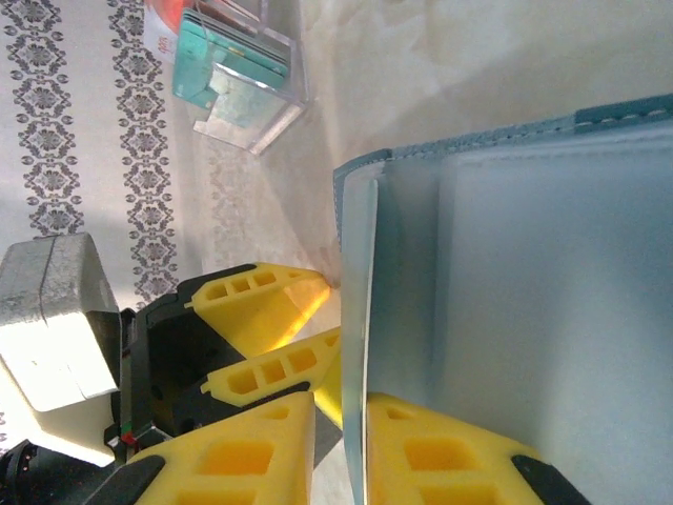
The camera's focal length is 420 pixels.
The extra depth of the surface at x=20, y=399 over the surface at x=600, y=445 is 53 mm.
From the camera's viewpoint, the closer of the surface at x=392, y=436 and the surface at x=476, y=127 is the surface at x=392, y=436.
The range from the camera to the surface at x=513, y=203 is 82 mm.
